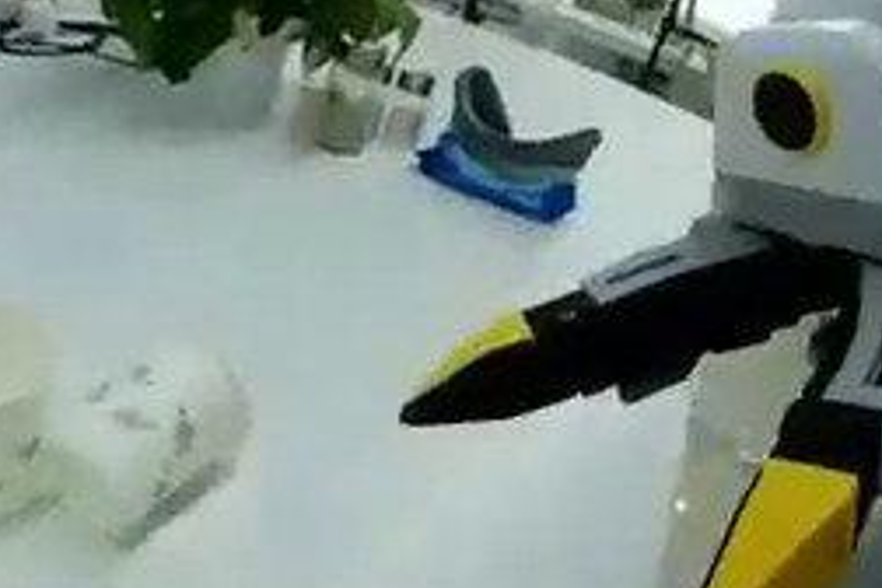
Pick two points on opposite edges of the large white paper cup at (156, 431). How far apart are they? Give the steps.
Actual span ≈ 9.8 cm
Endpoints: (64, 498), (232, 378)
Apparent span = √((232 - 64)² + (498 - 378)²) = 206 px
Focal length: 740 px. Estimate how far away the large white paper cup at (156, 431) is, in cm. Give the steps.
Distance = focal length · actual span / apparent span = 740 · 9.8 / 206 = 35.2 cm
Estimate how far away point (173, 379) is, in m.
0.34
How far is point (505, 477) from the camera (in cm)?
43.2
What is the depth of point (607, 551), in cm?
40.0
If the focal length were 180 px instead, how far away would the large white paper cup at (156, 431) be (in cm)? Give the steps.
Distance = focal length · actual span / apparent span = 180 · 9.8 / 206 = 8.6 cm
